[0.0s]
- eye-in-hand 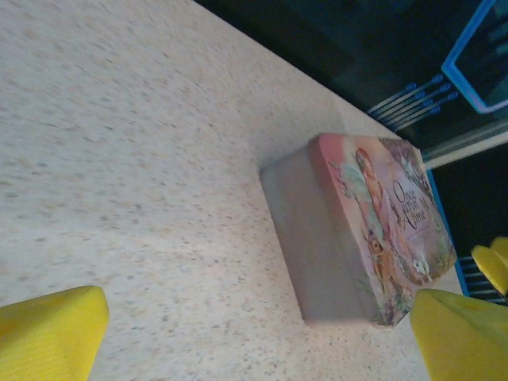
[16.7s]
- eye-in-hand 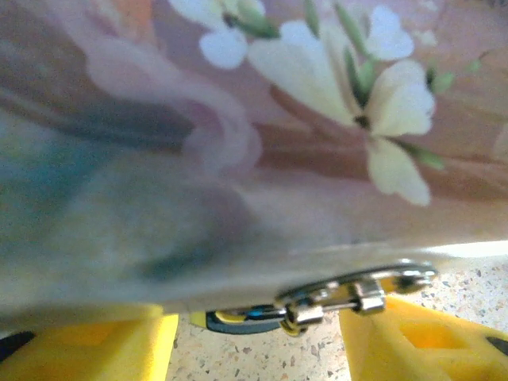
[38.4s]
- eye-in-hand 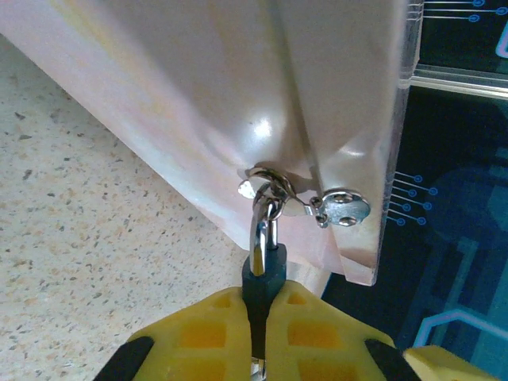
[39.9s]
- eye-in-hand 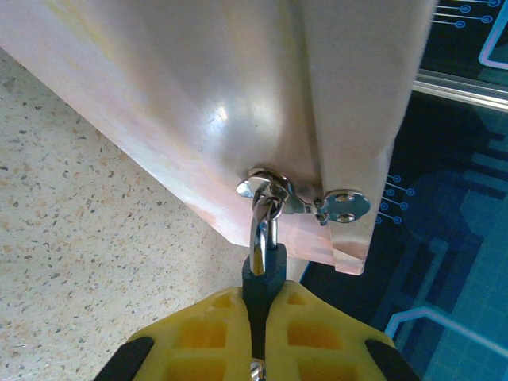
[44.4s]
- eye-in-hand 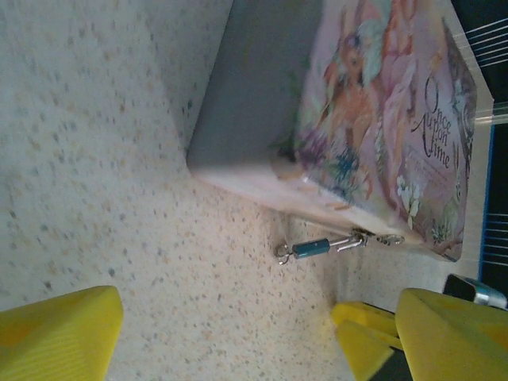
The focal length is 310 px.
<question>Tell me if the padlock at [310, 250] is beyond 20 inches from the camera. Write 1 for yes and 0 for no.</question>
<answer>0</answer>
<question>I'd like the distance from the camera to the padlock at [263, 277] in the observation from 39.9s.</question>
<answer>The camera is separated from the padlock at [263, 277] in the observation from 39.9s by 3.1 inches.</answer>
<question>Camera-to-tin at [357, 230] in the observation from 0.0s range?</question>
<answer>The distance from the camera to the tin at [357, 230] in the observation from 0.0s is 10.5 inches.</answer>
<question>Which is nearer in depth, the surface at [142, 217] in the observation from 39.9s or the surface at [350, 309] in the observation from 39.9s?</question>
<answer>Looking at the surface at [142, 217] in the observation from 39.9s and the surface at [350, 309] in the observation from 39.9s, the camera sits closer to the surface at [142, 217] in the observation from 39.9s.</answer>
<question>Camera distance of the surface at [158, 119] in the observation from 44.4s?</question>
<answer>Measured from the camera, the surface at [158, 119] in the observation from 44.4s is 6.9 inches away.</answer>
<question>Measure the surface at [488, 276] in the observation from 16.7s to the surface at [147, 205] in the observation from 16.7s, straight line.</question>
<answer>The distance separating the surface at [488, 276] in the observation from 16.7s and the surface at [147, 205] in the observation from 16.7s is roughly 6.8 inches.</answer>
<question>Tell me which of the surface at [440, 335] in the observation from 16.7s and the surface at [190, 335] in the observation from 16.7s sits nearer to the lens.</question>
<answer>For the surface at [440, 335] in the observation from 16.7s versus the surface at [190, 335] in the observation from 16.7s, closer to the camera is the surface at [440, 335] in the observation from 16.7s.</answer>
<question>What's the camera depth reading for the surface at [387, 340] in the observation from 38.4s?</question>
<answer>From the lens, the surface at [387, 340] in the observation from 38.4s is about 2.4 inches away.</answer>
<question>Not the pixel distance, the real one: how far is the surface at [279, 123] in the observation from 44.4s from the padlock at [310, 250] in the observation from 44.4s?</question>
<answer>The actual distance between the surface at [279, 123] in the observation from 44.4s and the padlock at [310, 250] in the observation from 44.4s is close to 5.0 inches.</answer>
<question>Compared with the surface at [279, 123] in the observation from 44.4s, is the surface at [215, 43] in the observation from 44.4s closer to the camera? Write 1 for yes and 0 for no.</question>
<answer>0</answer>
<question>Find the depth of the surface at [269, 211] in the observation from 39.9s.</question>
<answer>The surface at [269, 211] in the observation from 39.9s lies at roughly 3.0 inches from the camera.</answer>
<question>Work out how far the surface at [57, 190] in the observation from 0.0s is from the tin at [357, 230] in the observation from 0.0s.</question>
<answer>The straight-line distance between the surface at [57, 190] in the observation from 0.0s and the tin at [357, 230] in the observation from 0.0s is 9.1 inches.</answer>
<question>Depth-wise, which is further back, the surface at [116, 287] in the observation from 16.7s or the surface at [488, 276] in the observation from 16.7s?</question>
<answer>From the camera's viewpoint, the farther of the surface at [116, 287] in the observation from 16.7s and the surface at [488, 276] in the observation from 16.7s is the surface at [488, 276] in the observation from 16.7s.</answer>
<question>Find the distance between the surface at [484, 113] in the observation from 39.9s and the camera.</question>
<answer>The distance from the camera to the surface at [484, 113] in the observation from 39.9s is 28.1 inches.</answer>
